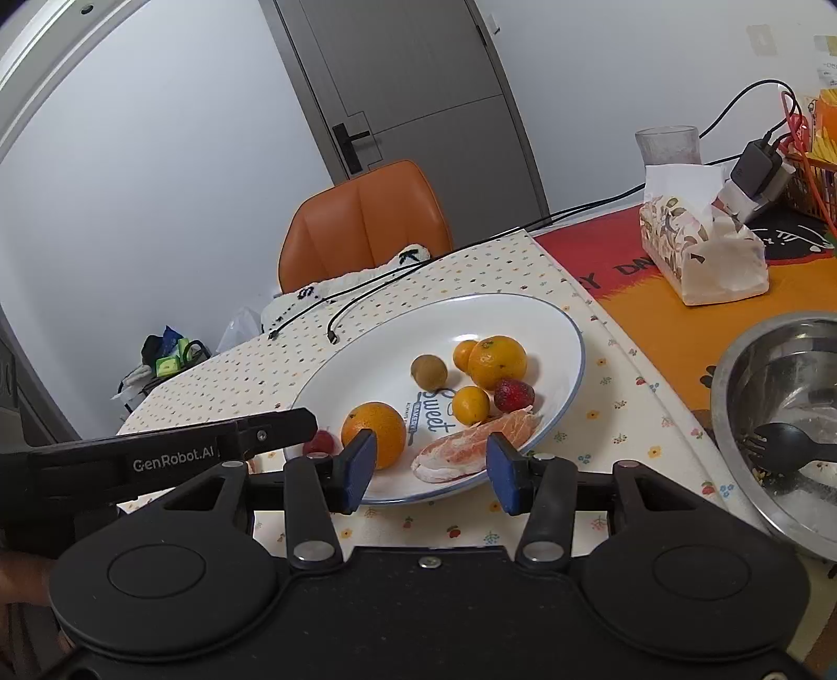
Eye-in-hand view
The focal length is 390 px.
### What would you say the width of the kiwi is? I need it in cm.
2.7

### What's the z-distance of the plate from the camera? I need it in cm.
32.3

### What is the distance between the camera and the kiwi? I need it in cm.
28.2

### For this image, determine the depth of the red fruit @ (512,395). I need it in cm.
22.3

